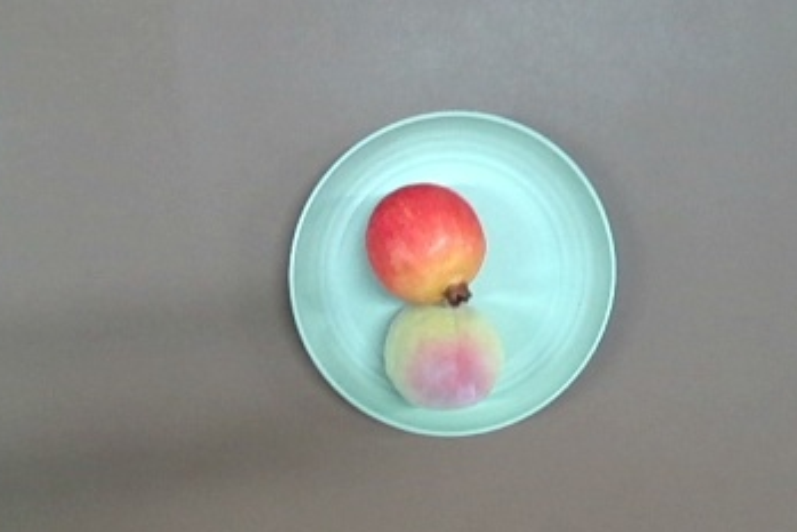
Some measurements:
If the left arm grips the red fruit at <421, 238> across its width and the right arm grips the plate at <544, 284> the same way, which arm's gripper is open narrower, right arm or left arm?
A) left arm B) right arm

A

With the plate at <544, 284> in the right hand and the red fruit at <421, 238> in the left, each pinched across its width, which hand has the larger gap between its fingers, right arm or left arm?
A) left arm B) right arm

B

